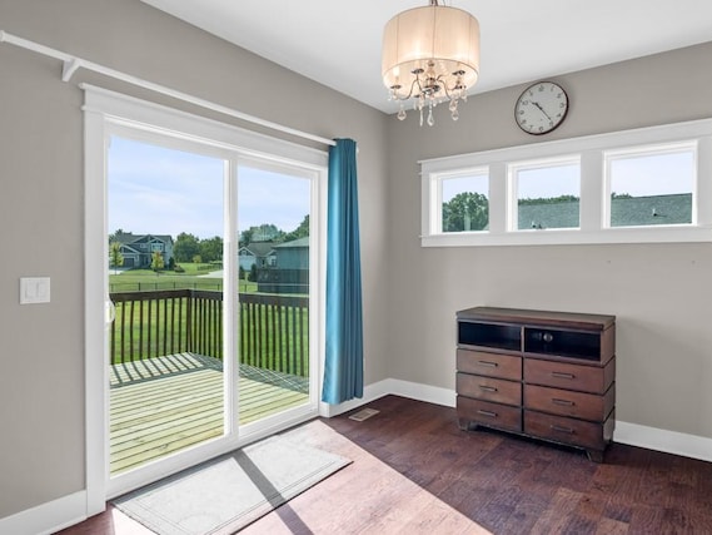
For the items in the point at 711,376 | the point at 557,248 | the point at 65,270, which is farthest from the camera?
the point at 557,248

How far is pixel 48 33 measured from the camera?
220 cm

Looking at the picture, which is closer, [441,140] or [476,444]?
[476,444]

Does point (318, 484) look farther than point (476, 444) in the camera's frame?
No

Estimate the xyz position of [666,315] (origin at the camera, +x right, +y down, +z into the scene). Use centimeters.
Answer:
(208, 32, 314)

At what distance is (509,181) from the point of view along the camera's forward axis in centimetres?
379

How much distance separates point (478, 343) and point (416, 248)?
117 cm

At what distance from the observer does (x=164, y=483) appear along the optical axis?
265cm

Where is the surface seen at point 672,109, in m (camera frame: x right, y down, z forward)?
(2.09, -1.04, 3.09)

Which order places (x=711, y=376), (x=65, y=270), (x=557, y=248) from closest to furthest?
(x=65, y=270) < (x=711, y=376) < (x=557, y=248)

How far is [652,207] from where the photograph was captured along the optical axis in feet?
10.6

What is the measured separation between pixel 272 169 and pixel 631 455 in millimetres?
3118

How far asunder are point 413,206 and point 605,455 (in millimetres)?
2449

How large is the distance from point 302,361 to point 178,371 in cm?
106

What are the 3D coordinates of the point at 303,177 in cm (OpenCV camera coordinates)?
(-41, -71, 371)

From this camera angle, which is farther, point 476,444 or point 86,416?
point 476,444

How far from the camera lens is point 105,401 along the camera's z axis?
8.04 feet

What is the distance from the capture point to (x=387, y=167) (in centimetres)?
447

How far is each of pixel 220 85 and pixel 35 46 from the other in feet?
3.54

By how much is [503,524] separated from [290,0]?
2903mm

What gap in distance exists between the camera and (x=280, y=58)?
10.7 feet

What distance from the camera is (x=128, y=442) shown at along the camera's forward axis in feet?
8.70

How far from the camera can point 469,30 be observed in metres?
1.79
